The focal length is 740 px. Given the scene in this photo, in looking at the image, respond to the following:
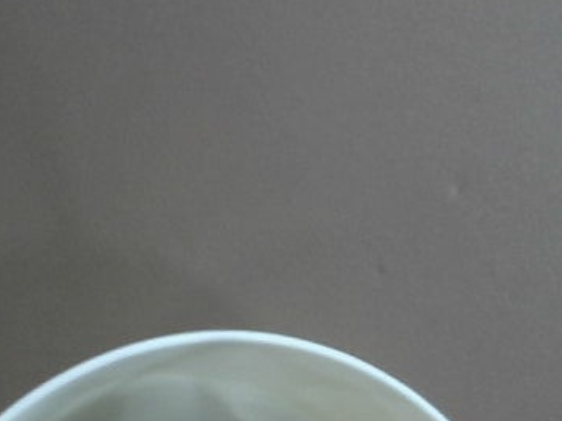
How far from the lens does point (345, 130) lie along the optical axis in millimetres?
193

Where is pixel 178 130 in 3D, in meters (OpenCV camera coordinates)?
(-0.025, -0.020, 0.182)

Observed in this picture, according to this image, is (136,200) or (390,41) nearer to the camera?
(136,200)

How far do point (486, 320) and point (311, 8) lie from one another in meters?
0.09

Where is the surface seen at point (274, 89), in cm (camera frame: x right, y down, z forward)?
(-0.2, -3.0, 18.9)

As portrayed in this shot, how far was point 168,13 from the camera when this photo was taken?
0.605 feet

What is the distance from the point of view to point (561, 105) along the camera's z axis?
0.685ft

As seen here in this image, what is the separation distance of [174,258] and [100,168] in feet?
0.09

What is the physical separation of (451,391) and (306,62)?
92mm

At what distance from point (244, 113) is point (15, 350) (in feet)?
0.26

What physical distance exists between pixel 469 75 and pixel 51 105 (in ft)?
0.36

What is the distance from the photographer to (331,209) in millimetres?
189

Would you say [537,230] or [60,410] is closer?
[60,410]

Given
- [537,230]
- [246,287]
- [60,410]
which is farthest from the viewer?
[537,230]

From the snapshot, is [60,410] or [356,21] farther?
[356,21]

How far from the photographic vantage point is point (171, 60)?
0.602 ft

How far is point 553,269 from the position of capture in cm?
20.3

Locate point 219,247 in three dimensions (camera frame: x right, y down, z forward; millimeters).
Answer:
(-15, 9, 181)

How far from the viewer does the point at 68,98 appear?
6.93 inches

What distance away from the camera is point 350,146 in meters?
0.19

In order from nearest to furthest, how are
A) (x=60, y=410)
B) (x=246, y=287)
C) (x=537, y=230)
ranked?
(x=60, y=410), (x=246, y=287), (x=537, y=230)

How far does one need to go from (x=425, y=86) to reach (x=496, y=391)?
0.08 metres

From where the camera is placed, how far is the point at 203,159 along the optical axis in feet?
0.60
